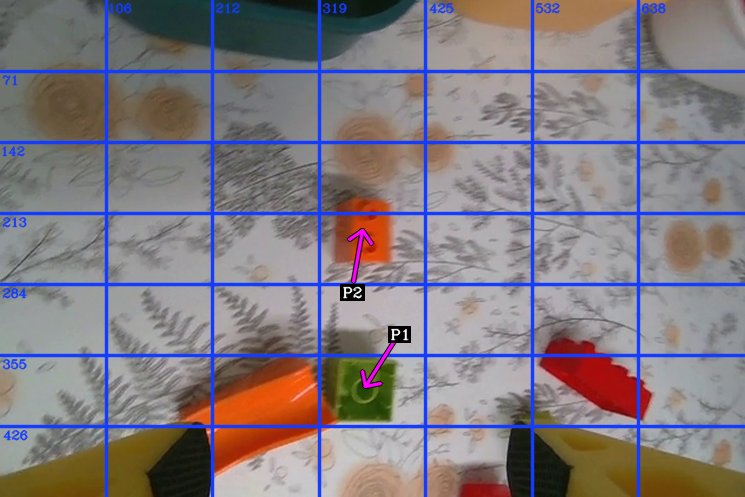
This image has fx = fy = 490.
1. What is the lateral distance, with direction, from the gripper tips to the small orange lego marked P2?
Approximately 0.004m to the right.
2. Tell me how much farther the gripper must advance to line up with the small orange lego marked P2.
Around 0.156m forward.
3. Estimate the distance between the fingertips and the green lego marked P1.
0.159m, roughly.
